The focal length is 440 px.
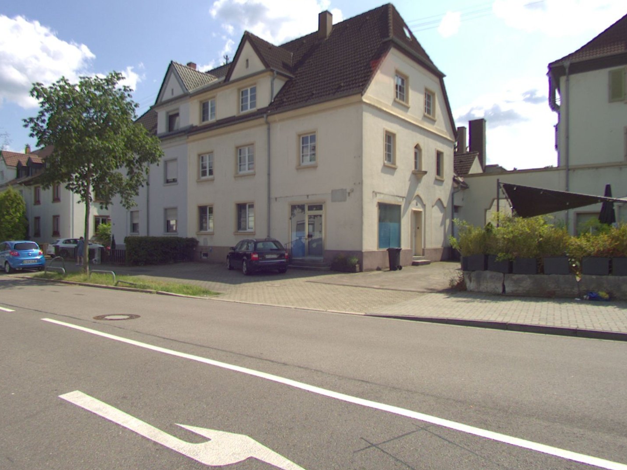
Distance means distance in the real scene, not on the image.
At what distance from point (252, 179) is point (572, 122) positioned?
1743 cm

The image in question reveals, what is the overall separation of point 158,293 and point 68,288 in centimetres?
404

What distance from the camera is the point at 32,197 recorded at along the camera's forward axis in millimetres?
40467

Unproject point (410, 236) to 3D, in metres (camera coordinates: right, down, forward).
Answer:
(4.75, 0.04, 22.06)

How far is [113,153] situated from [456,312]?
12135mm

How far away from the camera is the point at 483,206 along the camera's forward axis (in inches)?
1077

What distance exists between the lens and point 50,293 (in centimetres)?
1233

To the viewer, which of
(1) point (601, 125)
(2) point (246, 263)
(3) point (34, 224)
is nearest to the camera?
(2) point (246, 263)

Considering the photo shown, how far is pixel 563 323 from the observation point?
803 cm

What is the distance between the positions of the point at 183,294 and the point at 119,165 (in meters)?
8.16

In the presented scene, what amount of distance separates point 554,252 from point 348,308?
5436 mm

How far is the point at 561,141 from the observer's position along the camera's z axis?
2510 centimetres

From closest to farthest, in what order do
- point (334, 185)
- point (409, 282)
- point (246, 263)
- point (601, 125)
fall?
1. point (409, 282)
2. point (246, 263)
3. point (334, 185)
4. point (601, 125)

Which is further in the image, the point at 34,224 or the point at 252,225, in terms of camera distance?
the point at 34,224

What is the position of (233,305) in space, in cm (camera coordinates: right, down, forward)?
(-195, 165, 1044)

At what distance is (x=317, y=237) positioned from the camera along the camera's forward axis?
19786mm

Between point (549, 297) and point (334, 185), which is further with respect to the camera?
point (334, 185)

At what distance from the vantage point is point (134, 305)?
32.8 feet

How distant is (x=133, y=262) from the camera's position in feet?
72.4

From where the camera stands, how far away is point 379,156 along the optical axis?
19.4 meters

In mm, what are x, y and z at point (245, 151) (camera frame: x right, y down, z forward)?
(-3749, -4437, 23555)

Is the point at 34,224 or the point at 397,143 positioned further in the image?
the point at 34,224

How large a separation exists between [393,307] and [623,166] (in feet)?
65.3
